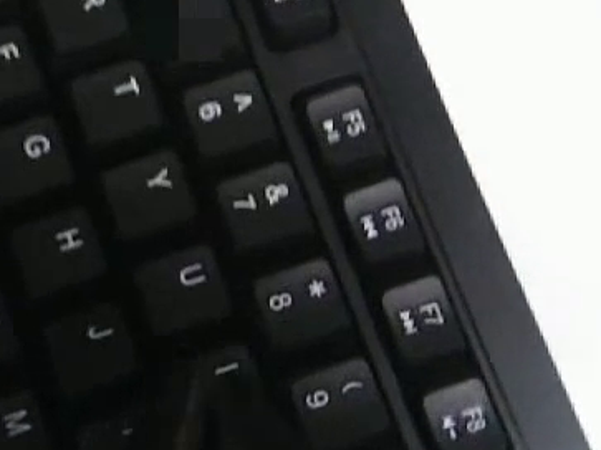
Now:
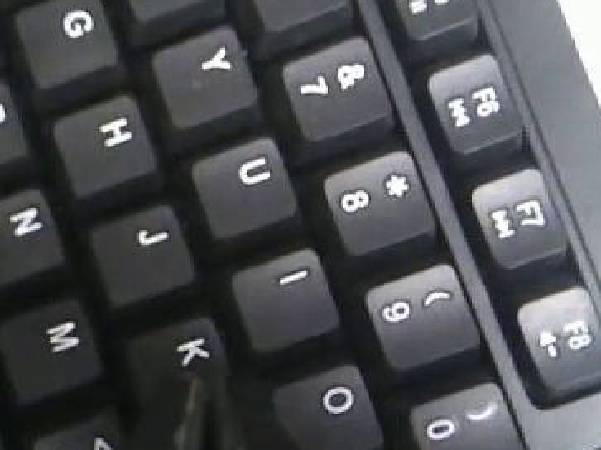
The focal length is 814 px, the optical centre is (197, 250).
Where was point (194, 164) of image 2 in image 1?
[138, 268]
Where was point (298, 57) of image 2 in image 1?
[231, 177]
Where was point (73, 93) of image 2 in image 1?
[36, 206]
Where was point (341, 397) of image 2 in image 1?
out of view
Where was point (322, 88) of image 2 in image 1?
[251, 204]
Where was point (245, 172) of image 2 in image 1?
[184, 276]
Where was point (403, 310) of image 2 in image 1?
[323, 397]
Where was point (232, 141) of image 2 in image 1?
[172, 248]
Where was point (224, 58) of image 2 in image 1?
[166, 177]
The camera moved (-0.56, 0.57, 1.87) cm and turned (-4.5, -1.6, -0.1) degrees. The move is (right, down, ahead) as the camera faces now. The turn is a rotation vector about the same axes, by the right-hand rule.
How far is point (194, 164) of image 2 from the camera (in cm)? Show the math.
In image 1: (138, 268)
Lens distortion: small
Without the rotation = (138, 268) rotated by (4.5, 1.6, 0.1) degrees = (161, 204)
Parallax in y = 204 − 164 = 40 px
Pixels from centre = 204 − 250 = -46 px
Depth = (focal length × move down − pixels from centre × move ahead) ÷ parallax = (814 × 0.57 − (-46) × 1.87) ÷ 40 = (463.98 − (-86.02)) ÷ 40 = 550 ÷ 40 = 13.8 cm
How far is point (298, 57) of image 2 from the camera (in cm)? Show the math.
In image 1: (231, 177)
Lens distortion: small
Without the rotation = (231, 177) rotated by (4.5, 1.6, 0.1) degrees = (254, 112)
Parallax in y = 112 − 57 = 55 px
Pixels from centre = 112 − 250 = -138 px
Depth = (focal length × move down − pixels from centre × move ahead) ÷ parallax = (814 × 0.57 − (-138) × 1.87) ÷ 55 = (463.98 − (-258.06)) ÷ 55 = 722.04 ÷ 55 = 13.1 cm
